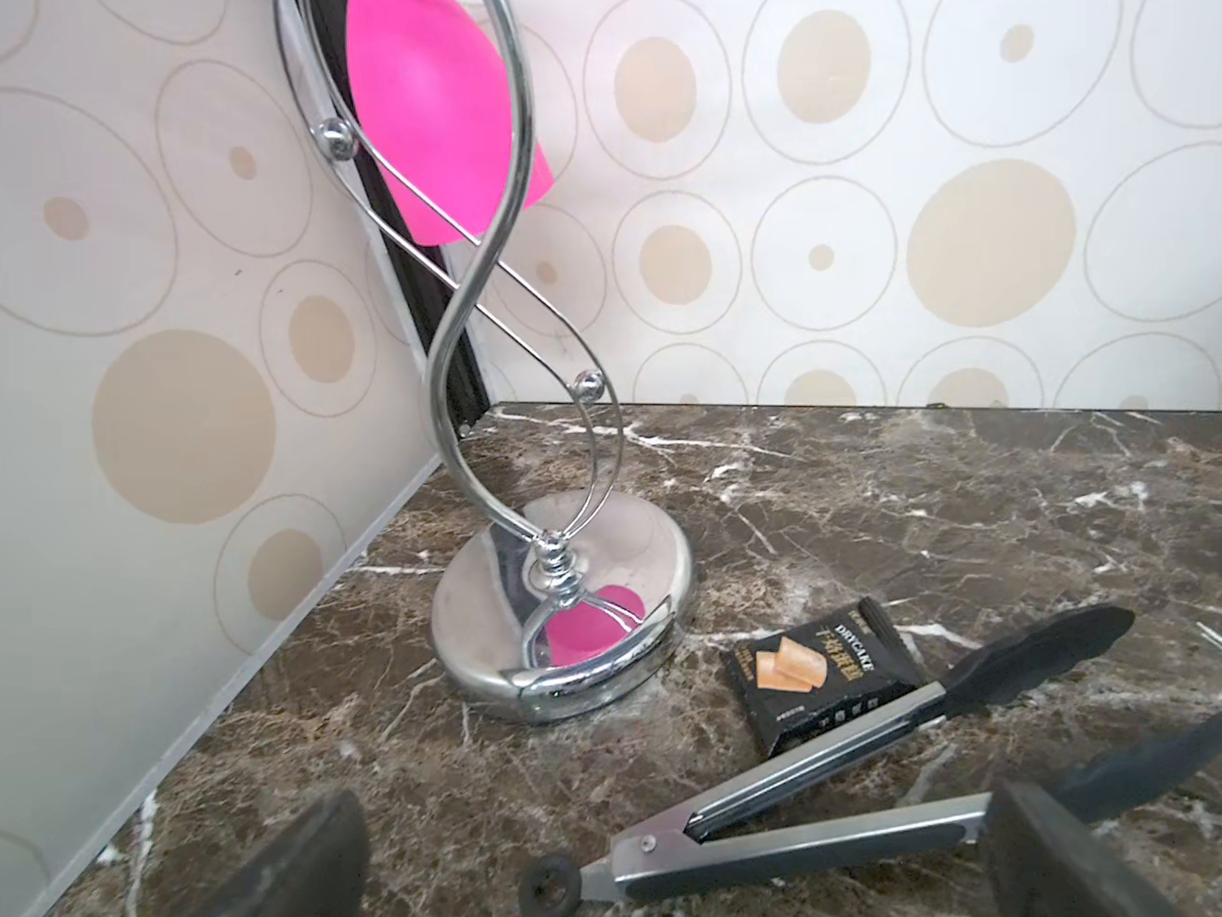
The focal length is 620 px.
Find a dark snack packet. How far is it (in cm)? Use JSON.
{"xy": [822, 675], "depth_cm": 27.3}
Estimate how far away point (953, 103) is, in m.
0.39
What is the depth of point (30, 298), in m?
0.29
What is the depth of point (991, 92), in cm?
38.2
